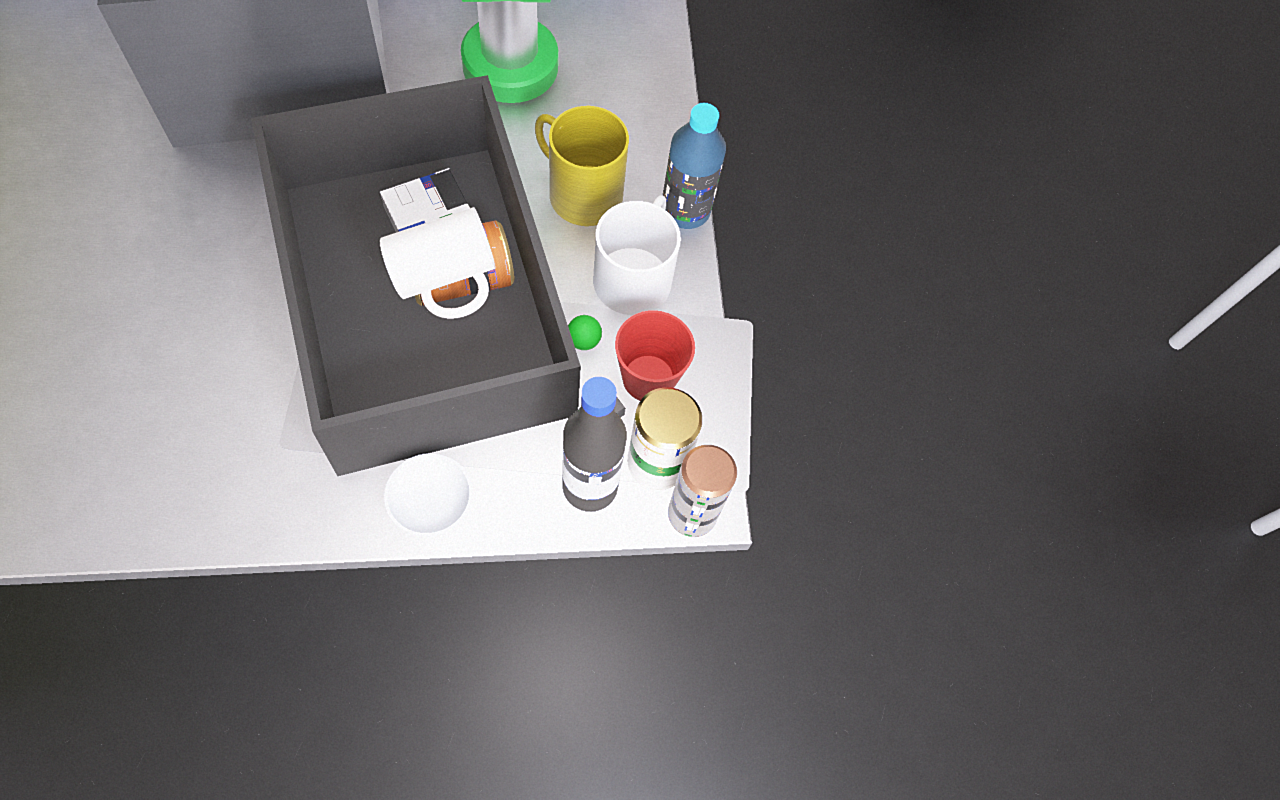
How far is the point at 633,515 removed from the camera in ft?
3.444

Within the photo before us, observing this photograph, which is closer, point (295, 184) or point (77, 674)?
point (295, 184)

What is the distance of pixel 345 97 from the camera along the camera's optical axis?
1.181 meters

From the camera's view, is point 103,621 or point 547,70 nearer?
point 547,70

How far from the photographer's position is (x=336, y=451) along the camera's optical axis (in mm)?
986

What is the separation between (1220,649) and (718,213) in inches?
46.72

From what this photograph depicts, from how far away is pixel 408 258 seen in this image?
39.44 inches

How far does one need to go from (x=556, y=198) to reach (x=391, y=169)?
207mm

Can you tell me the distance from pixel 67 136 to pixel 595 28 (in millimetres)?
663

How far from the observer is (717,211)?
1998 mm

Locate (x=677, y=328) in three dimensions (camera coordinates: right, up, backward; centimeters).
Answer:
(4.0, 7.6, -106.8)

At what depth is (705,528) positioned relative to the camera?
1.018m

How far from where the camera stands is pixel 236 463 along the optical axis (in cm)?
104.0

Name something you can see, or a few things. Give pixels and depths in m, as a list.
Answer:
- cup (653,351): 1.116 m
- bottle (593,448): 0.905 m

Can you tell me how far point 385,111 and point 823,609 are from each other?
1.055m

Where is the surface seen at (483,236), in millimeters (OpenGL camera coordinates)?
(-167, 174, -1066)

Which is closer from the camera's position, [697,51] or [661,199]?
[661,199]

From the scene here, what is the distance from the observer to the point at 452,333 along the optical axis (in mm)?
1118
